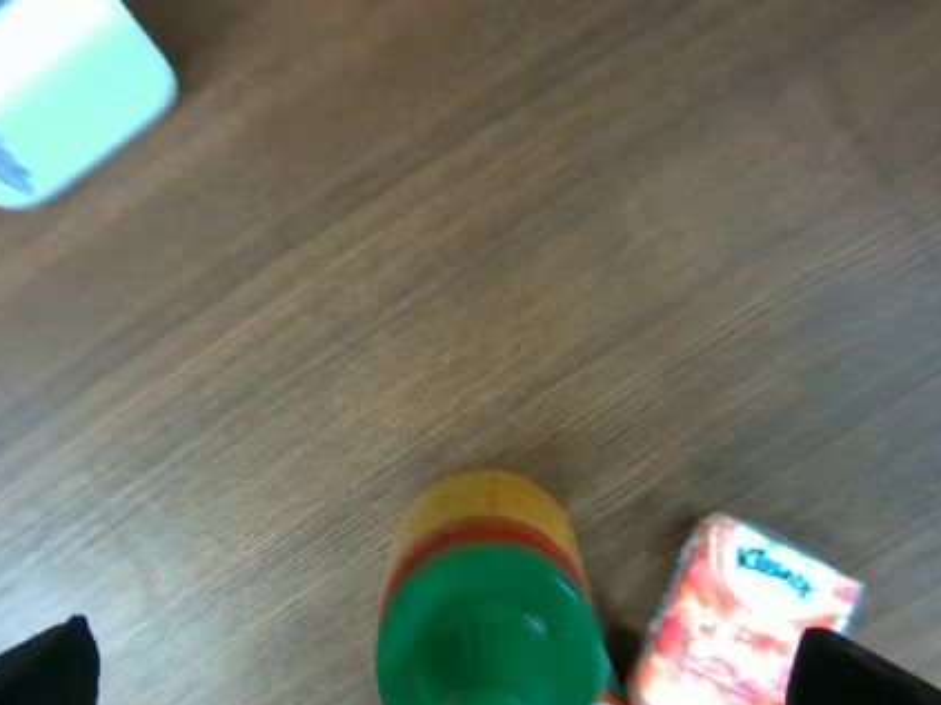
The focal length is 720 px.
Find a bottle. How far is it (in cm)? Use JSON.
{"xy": [490, 654], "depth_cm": 12.1}
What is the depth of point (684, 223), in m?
0.282
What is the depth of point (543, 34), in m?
0.290
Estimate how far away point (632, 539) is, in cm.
27.4
